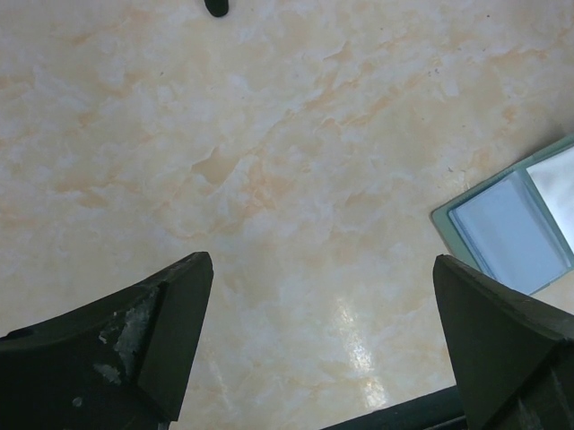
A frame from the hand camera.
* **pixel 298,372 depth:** 33.1 cm.
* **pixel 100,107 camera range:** 35.6 cm.
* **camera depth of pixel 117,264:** 34.9 cm.
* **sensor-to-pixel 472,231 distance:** 31.1 cm.
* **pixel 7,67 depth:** 36.5 cm.
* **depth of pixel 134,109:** 35.3 cm.
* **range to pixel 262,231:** 33.8 cm.
